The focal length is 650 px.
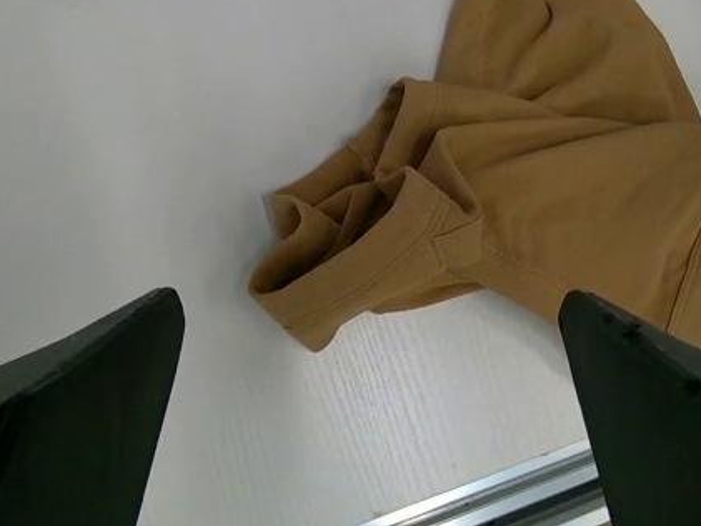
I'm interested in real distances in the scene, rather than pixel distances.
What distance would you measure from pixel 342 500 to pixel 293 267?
5.02 inches

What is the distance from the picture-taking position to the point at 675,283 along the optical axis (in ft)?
1.165

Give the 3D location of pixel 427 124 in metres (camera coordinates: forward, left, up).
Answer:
(0.348, -0.042, 0.076)

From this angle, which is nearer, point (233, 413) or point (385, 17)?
point (233, 413)

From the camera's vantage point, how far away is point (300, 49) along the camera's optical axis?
365 mm

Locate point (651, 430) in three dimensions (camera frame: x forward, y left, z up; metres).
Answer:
(0.103, -0.048, -0.027)

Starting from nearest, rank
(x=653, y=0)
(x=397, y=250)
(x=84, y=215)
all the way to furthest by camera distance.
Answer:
(x=397, y=250), (x=84, y=215), (x=653, y=0)

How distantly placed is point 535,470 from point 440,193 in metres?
0.177

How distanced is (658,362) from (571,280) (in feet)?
0.843

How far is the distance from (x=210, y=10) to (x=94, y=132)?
9.3 centimetres

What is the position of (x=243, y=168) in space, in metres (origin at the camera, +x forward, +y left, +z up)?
(0.355, 0.058, 0.052)

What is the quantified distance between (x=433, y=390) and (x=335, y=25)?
216mm

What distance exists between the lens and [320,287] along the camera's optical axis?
0.317 m

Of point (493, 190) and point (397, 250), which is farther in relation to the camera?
point (493, 190)

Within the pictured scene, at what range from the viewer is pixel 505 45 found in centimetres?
37.4

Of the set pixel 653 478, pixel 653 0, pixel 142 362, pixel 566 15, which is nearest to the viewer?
pixel 653 478

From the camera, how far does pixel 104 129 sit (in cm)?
34.4

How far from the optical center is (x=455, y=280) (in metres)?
0.350

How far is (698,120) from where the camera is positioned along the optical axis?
0.404m

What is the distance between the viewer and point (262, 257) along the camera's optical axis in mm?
353

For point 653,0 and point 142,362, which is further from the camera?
point 653,0

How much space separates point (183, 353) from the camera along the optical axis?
344mm

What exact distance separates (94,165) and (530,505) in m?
0.305
